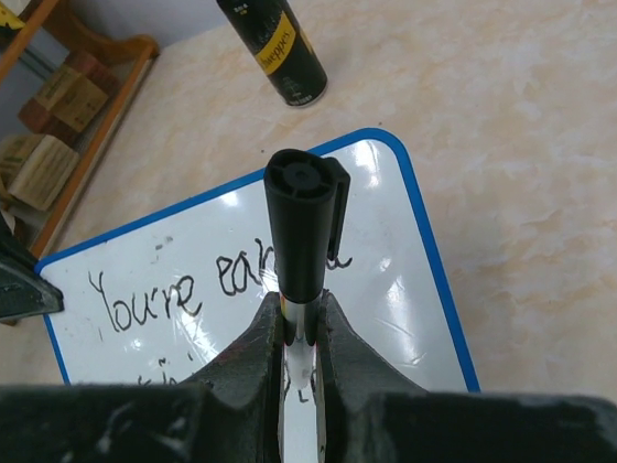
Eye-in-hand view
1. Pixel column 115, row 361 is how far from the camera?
31.1 cm
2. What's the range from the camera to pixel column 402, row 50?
46.2 cm
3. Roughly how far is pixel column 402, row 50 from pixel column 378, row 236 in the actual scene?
31.5 cm
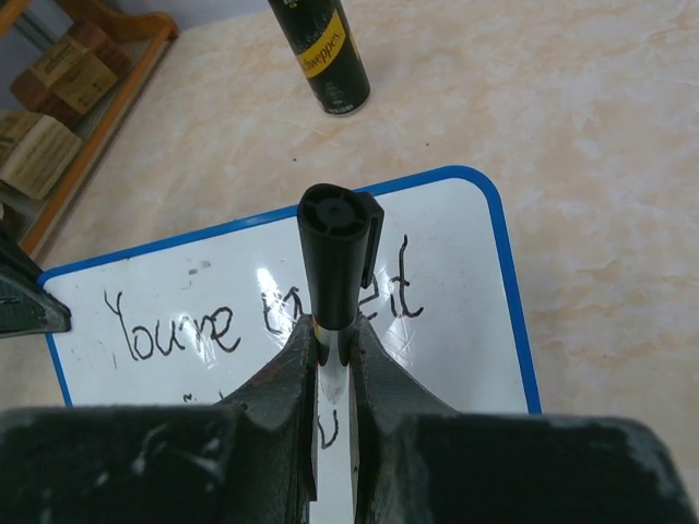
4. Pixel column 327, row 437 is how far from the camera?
23.4 cm
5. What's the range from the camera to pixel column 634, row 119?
33.4 cm
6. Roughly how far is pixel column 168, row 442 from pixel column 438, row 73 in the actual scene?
46.2 cm
